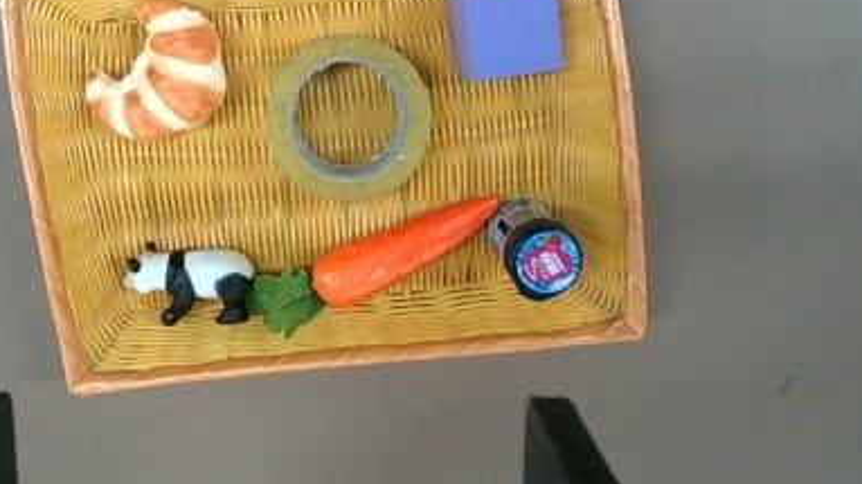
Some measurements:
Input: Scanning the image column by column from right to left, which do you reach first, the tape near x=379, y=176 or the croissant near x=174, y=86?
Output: the tape
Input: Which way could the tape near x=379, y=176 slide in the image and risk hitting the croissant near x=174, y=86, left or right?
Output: left
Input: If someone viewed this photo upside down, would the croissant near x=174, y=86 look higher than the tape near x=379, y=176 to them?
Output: no
